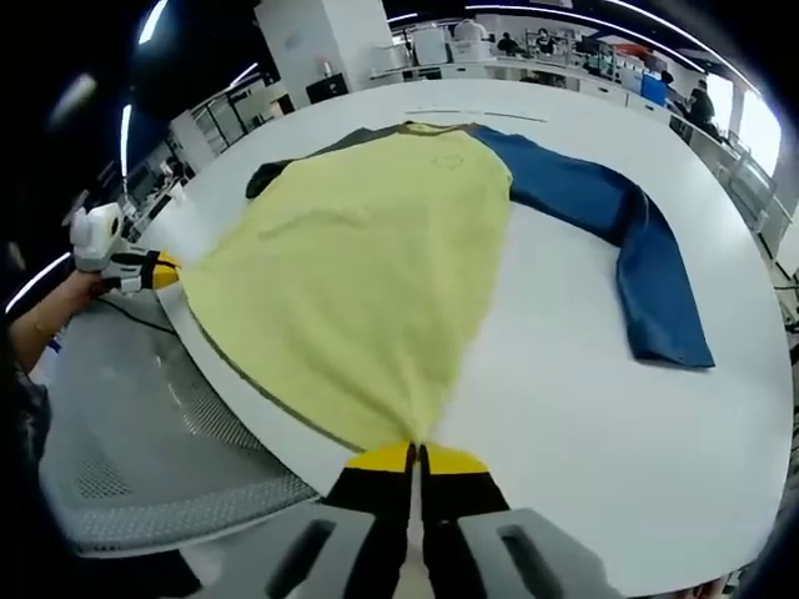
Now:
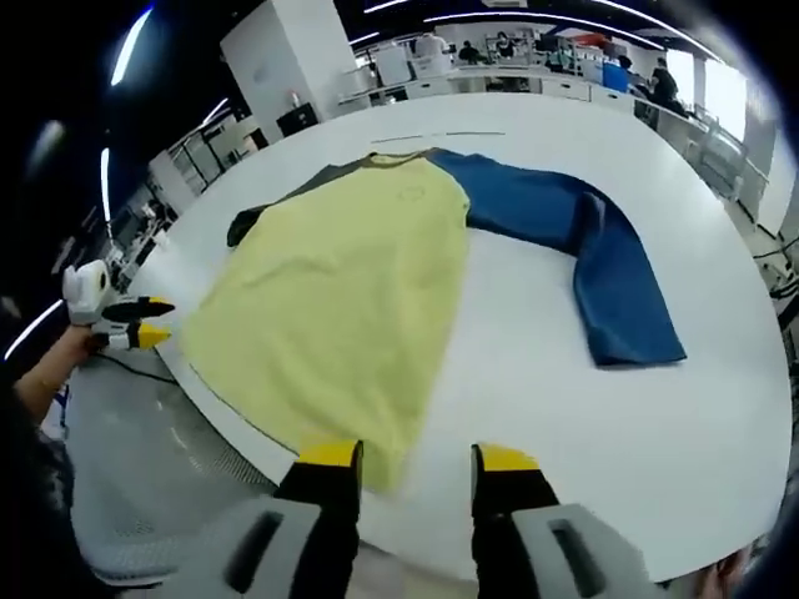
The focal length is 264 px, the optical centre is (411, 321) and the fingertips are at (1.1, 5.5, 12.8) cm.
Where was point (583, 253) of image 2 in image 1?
[627, 244]
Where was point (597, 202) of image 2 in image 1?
[643, 196]
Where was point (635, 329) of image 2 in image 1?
[672, 327]
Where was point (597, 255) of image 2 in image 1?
[640, 247]
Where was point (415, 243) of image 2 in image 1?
[453, 208]
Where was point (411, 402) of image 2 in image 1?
[442, 367]
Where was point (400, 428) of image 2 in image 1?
[427, 394]
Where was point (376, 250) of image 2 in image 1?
[410, 209]
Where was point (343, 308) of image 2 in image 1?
[370, 263]
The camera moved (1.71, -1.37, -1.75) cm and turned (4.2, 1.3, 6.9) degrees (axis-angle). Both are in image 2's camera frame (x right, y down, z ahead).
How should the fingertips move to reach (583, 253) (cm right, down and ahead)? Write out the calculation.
Same point in image 1: (627, 244)
Lens distortion: too large to triangulate
Estimated depth ≈ 17.0 cm
Right of the camera ≈ 13.4 cm
Down from the camera ≈ -5.3 cm
From the fingertips = (right, down, depth) − fingertips = (13.4, -5.3, 17.0) − (1.1, 5.5, 12.8) = (12.3, -10.8, 4.2) cm
Between the fingers? no
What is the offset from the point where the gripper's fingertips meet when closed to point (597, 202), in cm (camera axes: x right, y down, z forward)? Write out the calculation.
Same point in image 1: (643, 196)
Lens distortion: too large to triangulate
Estimated depth ≈ 15.2 cm
Right of the camera ≈ 14.4 cm
Down from the camera ≈ -9.3 cm
From the fingertips = (right, down, depth) − fingertips = (14.4, -9.3, 15.2) − (1.1, 5.5, 12.8) = (13.3, -14.8, 2.4) cm
Between the fingers? no
